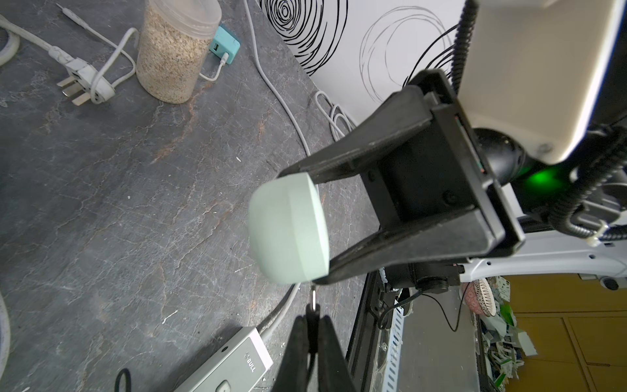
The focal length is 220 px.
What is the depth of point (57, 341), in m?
0.17
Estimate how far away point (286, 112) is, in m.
0.45
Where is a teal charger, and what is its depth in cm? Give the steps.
Pixel: (225, 44)
Endpoints: (217, 55), (232, 35)
Apparent size = sqrt((232 - 217)^2 + (55 - 35)^2) = 25 px
Actual size ≈ 4.2 cm
Depth = focal length * actual size / apparent size = 220 * 4.2 / 25 = 37.0 cm
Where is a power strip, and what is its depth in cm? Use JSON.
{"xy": [232, 372], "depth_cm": 21.3}
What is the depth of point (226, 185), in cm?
30.8
